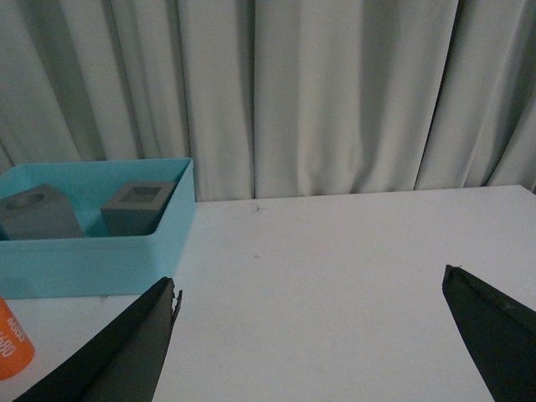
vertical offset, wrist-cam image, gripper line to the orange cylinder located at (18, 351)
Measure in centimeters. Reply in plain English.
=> In the gripper frame, the vertical correction needed to align with the orange cylinder located at (18, 351) is 23.9 cm down.
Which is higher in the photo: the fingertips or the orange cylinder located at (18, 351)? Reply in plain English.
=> In the photo, the fingertips appear higher than the orange cylinder located at (18, 351).
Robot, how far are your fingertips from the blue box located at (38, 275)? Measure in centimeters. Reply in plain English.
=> Measured from the fingertips, the blue box located at (38, 275) is 44.7 cm away.
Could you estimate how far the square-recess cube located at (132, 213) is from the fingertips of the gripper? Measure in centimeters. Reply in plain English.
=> The square-recess cube located at (132, 213) lies roughly 43.8 cm from the fingertips.
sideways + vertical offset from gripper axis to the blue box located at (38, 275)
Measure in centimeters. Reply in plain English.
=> To line the gripper up with the blue box located at (38, 275) in its own frame, it should move 30.3 cm left and 22.0 cm down.
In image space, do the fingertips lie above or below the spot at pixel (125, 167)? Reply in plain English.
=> In the picture, the fingertips are below the spot at pixel (125, 167).
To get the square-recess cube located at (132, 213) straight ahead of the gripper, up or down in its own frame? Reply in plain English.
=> In the tool frame, pointing straight at the square-recess cube located at (132, 213) requires the gripper to move down.
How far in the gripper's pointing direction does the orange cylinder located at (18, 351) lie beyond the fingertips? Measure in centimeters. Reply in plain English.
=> The forward offset of the orange cylinder located at (18, 351) from the gripper's fingertips along the gripper's axis is 14.8 cm.
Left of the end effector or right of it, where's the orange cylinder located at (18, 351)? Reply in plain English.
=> To grasp the orange cylinder located at (18, 351), the jaws have to slide left.
